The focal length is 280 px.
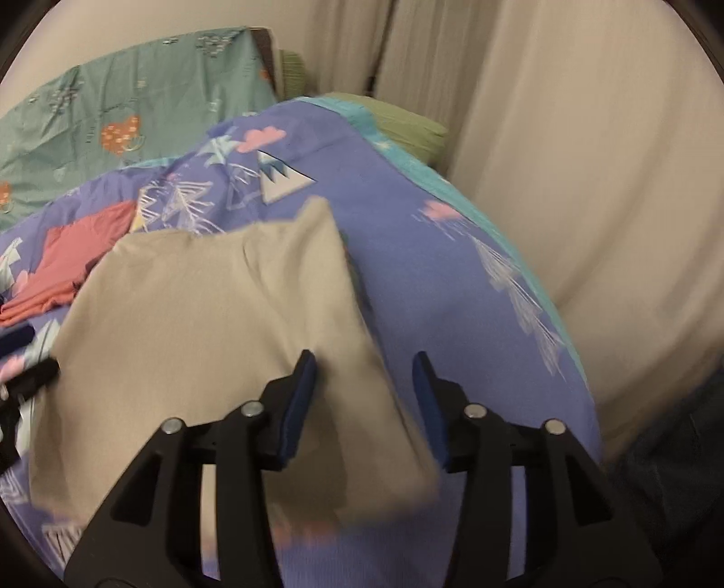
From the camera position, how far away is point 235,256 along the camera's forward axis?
0.590 ft

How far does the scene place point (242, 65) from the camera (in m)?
0.634

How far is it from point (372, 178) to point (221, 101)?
0.669m

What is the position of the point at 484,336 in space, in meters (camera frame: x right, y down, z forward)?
(0.108, 0.044, 0.228)

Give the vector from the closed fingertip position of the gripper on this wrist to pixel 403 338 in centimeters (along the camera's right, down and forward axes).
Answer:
(3.1, 0.4, 8.6)

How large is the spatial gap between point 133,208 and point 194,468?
50.8cm

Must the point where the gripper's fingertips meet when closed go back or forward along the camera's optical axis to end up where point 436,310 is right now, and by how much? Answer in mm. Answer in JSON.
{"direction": "forward", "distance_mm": 109}

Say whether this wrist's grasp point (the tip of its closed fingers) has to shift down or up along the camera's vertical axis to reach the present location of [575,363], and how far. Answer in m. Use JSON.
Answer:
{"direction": "down", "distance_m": 0.064}

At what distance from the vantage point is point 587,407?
0.237 meters

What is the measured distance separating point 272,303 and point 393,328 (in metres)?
0.107

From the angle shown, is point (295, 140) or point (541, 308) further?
point (295, 140)

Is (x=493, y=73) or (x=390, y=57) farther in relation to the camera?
(x=390, y=57)

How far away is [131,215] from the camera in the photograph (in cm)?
34.9

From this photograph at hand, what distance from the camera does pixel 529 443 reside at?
6.4 centimetres

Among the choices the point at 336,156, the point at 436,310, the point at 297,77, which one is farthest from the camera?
the point at 297,77

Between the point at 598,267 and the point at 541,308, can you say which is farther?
the point at 598,267

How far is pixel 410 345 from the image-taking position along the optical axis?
0.691 ft

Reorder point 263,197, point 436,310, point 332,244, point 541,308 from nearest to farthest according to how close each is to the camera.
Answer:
point 332,244 → point 436,310 → point 541,308 → point 263,197

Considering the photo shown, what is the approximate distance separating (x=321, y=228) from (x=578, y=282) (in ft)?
1.937

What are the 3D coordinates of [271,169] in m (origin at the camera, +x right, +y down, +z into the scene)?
(-0.143, -0.183, 0.392)

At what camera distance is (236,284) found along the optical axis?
0.159 meters

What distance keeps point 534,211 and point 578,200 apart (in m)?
0.116

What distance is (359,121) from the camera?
46.2cm

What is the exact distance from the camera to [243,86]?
2.131 feet

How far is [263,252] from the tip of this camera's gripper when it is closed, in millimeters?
106

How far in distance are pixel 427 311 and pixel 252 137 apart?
0.405 m

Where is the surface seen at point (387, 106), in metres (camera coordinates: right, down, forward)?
(0.058, -0.435, 0.566)
